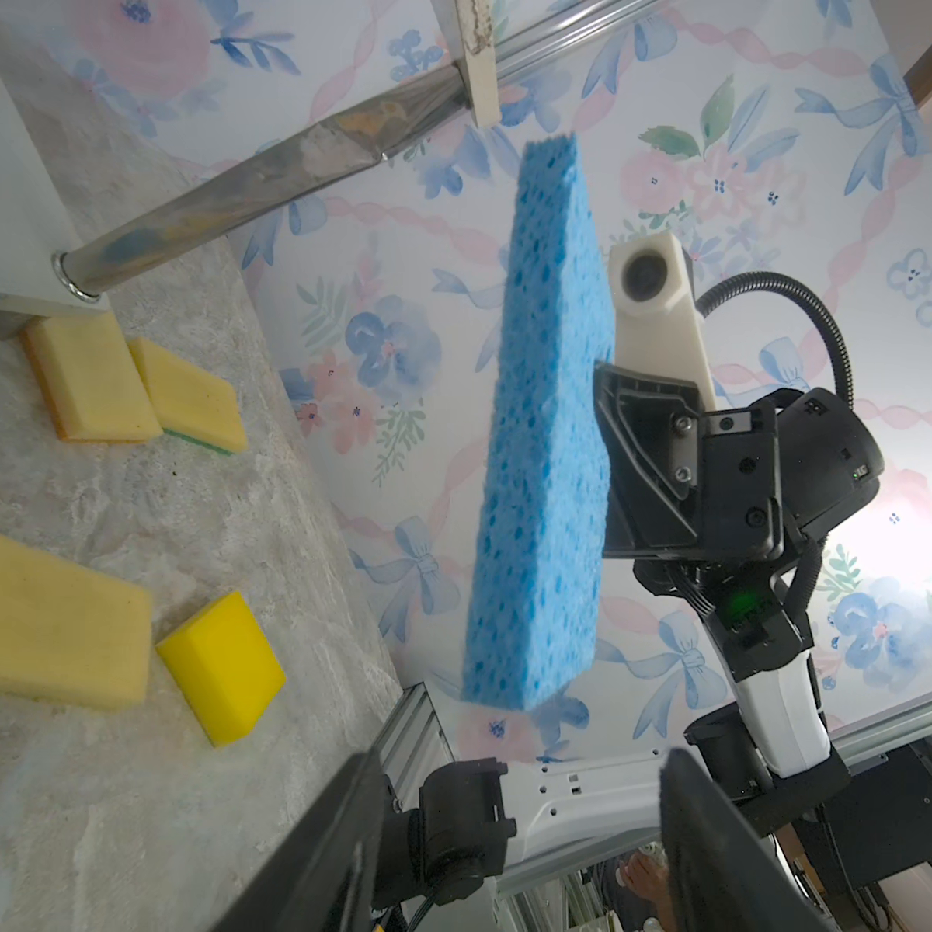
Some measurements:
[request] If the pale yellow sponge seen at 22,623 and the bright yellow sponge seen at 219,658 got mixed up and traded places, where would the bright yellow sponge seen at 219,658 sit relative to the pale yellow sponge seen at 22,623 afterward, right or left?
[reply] left
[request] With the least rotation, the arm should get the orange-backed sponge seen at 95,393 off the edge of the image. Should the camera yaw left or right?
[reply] right
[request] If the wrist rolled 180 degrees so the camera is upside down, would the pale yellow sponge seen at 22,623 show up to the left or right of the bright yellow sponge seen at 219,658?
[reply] right
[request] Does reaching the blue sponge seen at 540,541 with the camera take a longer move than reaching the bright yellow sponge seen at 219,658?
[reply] no
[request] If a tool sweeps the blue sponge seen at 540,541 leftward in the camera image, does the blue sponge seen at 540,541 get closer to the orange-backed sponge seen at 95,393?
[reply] yes
